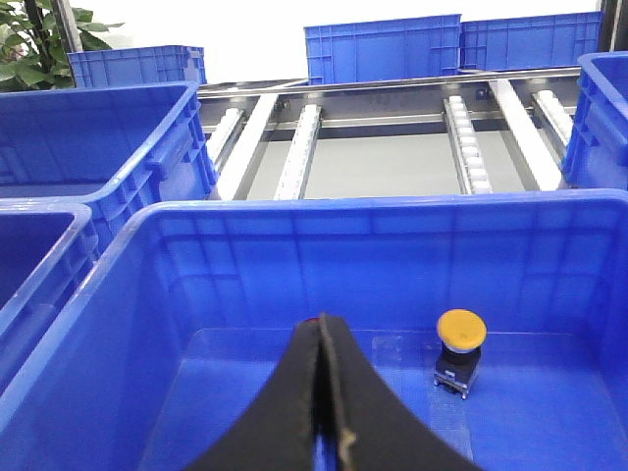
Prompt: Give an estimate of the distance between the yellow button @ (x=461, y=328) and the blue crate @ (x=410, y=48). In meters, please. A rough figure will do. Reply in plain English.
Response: Approximately 1.13 m.

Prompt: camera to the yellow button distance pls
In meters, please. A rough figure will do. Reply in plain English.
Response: About 0.40 m from the camera.

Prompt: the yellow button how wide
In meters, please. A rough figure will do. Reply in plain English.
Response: The yellow button: about 0.04 m.

